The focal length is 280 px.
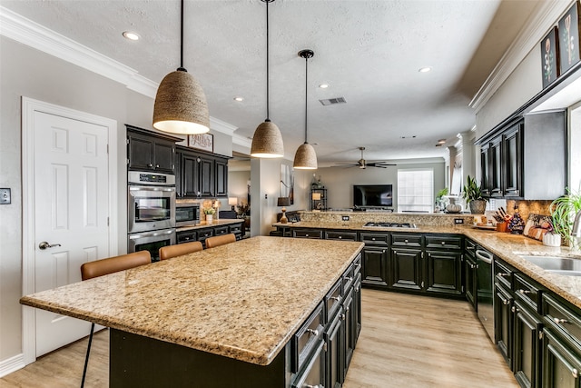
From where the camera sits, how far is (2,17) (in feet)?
7.08

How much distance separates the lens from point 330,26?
2.29 meters

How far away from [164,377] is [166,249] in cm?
117

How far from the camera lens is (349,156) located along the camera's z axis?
9742 mm

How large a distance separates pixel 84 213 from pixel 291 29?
2.58 meters

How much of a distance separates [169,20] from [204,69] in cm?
86

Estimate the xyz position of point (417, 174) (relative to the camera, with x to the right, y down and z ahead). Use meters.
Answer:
(4.82, -0.76, 10.77)

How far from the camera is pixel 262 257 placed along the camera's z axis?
2080mm

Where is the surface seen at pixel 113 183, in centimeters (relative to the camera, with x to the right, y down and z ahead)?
(-190, -12, 303)

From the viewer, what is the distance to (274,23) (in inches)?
88.3

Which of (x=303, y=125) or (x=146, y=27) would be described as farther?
(x=303, y=125)

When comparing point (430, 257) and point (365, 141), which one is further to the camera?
point (365, 141)

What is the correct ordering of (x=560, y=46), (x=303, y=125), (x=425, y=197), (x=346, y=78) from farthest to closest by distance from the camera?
(x=425, y=197), (x=303, y=125), (x=346, y=78), (x=560, y=46)

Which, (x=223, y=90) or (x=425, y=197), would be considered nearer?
(x=223, y=90)

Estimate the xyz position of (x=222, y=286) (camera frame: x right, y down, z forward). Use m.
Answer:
(-0.34, 0.46, 1.40)

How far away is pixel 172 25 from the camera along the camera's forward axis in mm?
2291

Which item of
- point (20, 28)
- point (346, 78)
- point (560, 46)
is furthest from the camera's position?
point (346, 78)

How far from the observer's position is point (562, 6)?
192 centimetres

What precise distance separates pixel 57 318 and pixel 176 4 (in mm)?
2862

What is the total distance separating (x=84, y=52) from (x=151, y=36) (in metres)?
0.77

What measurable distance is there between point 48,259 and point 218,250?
152 centimetres

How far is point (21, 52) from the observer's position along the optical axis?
2334 mm

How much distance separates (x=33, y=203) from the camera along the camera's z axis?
7.76ft
